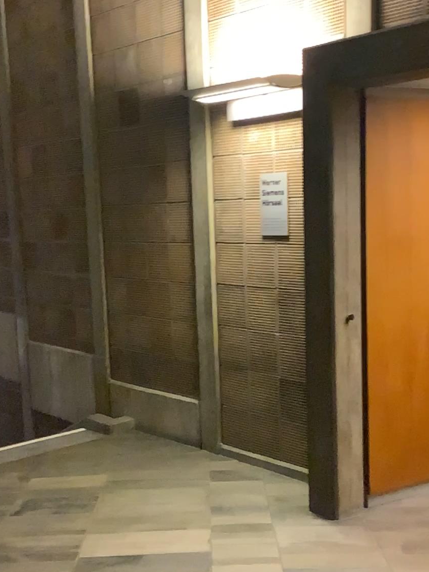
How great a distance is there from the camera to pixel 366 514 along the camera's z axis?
13.1 feet

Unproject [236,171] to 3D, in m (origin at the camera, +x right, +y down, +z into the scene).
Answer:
(0.13, -0.66, 4.72)

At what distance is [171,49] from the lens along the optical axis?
5049mm

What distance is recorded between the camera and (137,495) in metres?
4.35

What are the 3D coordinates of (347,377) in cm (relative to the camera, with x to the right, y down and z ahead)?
(65, 45, 397)

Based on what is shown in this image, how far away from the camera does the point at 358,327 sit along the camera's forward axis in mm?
3996

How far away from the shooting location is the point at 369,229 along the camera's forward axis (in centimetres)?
401

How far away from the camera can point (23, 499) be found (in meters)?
4.33

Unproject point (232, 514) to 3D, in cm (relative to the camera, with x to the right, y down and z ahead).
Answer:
(9, 115, 402)

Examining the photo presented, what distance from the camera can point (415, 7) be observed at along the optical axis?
3679mm

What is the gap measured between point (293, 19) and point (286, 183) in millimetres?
835

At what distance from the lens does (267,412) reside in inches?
184

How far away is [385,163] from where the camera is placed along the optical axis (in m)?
4.04
